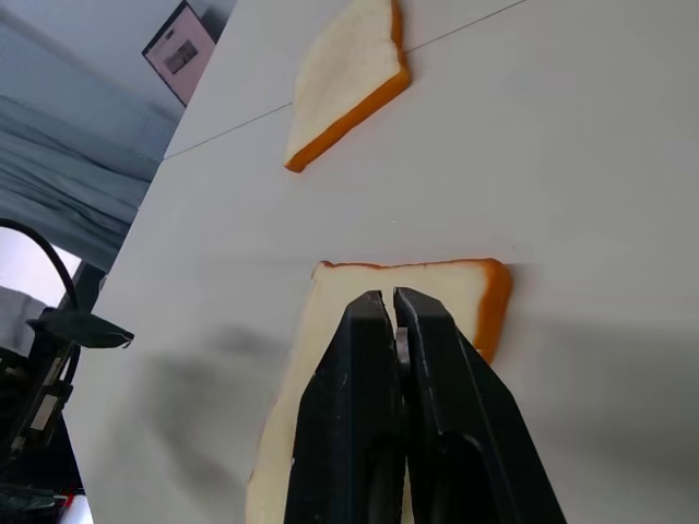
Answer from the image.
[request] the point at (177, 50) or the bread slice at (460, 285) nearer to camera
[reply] bread slice
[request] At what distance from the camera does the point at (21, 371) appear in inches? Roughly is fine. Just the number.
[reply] 9
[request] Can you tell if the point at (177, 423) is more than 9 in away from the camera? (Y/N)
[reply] Y
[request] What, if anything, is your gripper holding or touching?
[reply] Nothing clearly held; its closed fingers are over a bread slice, and contact is unclear
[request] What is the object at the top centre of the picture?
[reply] It is a white slice of bread with a brown crust, or a toy version of one.
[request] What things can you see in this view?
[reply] Bread slices, a white table, a curtain, a pinkish framed panel, black robotic equipment, your gripper
